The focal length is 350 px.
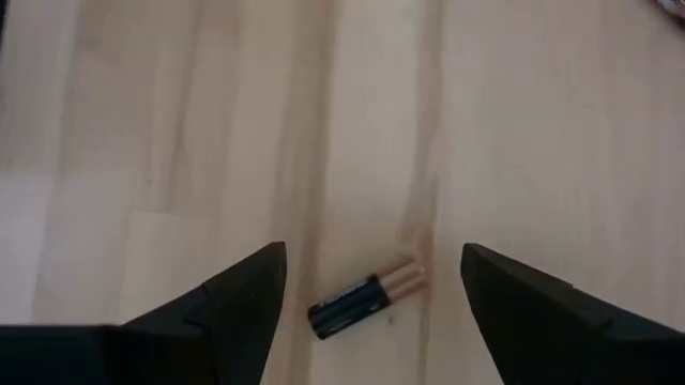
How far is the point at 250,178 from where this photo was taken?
154mm

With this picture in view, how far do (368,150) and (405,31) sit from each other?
2.17 inches

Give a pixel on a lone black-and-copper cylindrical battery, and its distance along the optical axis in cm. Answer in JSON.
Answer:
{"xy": [367, 299], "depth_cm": 13.1}

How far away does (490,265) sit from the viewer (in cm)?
8.9

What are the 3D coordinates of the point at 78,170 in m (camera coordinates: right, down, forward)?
(-0.130, -0.012, 0.167)

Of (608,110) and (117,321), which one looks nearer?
(608,110)

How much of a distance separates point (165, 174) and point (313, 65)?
0.279 ft

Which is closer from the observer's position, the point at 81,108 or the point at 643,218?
the point at 643,218

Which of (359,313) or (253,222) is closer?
(359,313)

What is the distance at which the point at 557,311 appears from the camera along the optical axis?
66 millimetres

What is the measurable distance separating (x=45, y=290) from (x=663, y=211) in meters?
0.27

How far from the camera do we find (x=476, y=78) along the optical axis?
14.5 centimetres

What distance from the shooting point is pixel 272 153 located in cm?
15.4

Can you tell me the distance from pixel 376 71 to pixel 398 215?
6.4cm

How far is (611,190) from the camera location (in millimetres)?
133

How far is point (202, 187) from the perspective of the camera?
157mm

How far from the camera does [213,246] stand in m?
0.15

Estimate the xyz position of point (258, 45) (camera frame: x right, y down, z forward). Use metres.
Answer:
(-0.041, -0.069, 0.160)
